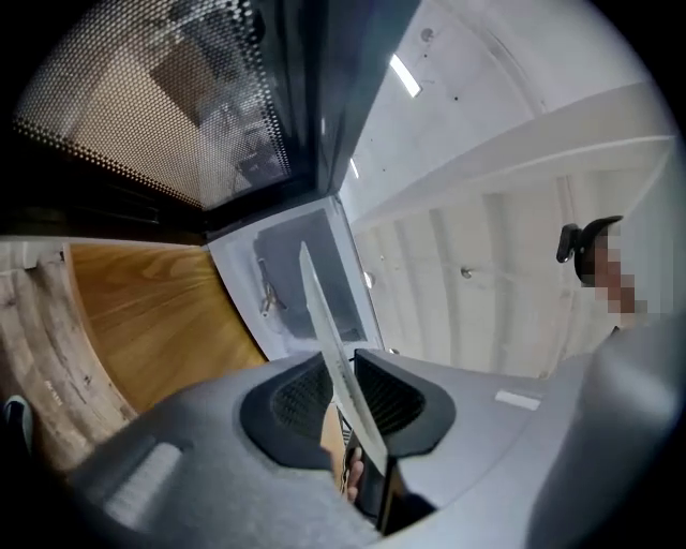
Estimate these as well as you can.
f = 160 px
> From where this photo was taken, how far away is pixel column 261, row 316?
approx. 27.4 cm
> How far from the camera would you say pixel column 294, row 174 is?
approx. 16.9 cm
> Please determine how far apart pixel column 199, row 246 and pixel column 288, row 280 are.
approx. 16.4 cm
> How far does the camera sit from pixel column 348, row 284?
approx. 30.0 cm
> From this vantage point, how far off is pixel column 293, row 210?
approx. 24.6 cm
